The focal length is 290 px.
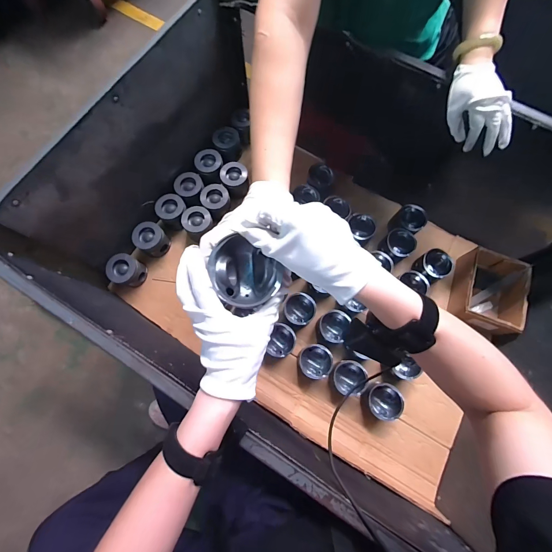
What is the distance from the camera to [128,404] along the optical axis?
984mm

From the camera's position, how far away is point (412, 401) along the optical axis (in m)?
0.770

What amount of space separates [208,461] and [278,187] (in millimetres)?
331

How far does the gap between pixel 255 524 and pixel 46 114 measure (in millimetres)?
1635

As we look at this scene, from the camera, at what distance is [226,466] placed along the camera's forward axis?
0.492m

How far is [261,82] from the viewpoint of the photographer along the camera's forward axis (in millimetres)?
378

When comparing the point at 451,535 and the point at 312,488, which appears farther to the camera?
the point at 451,535

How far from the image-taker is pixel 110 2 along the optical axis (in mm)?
1577

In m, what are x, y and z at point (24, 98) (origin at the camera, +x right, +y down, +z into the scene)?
(-1.051, -0.741, 1.196)

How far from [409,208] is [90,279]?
0.943 metres

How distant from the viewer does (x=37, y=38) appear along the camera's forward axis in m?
1.514

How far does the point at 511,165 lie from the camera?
40.40 inches

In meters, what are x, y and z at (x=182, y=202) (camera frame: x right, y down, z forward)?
(-0.278, -0.219, 0.850)

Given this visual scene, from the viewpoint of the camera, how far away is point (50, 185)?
56.3 centimetres

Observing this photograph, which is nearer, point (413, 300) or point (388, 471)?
point (413, 300)

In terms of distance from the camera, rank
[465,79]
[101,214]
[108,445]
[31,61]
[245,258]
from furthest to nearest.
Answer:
[31,61] → [108,445] → [101,214] → [465,79] → [245,258]

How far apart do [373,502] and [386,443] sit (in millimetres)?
180

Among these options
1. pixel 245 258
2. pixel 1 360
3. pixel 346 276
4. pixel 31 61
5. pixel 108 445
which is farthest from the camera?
pixel 31 61

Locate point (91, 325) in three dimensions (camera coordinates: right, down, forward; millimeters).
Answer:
(-290, 77, 449)

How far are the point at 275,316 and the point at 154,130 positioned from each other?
0.640 meters

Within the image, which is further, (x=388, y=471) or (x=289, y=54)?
(x=388, y=471)

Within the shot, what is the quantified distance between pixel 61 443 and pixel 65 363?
0.271m

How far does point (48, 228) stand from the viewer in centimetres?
62.2
